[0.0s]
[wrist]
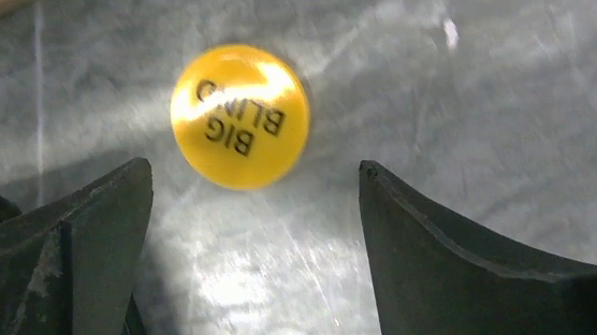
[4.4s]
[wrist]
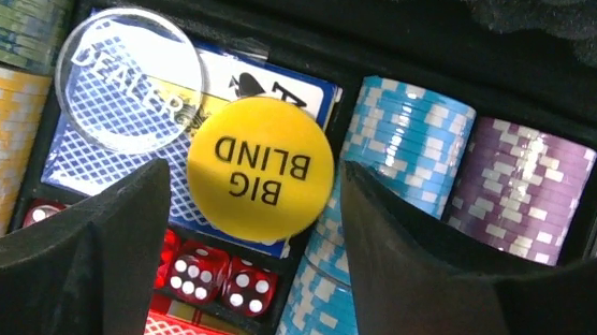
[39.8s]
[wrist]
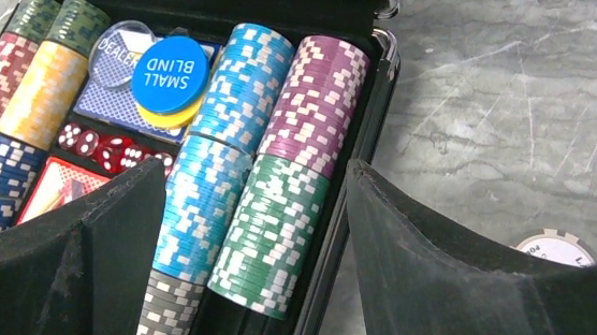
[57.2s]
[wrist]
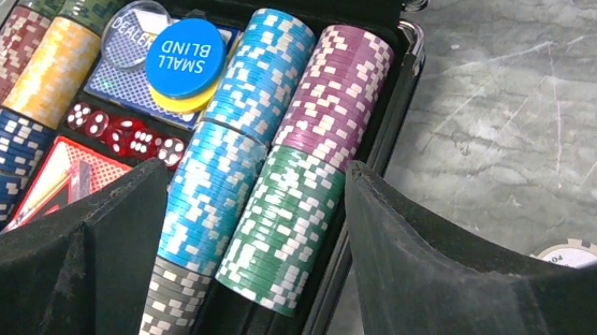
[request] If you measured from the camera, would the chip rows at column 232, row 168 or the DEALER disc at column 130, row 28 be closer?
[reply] The chip rows
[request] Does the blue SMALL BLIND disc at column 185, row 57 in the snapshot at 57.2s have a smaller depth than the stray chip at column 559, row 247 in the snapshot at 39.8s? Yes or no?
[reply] No
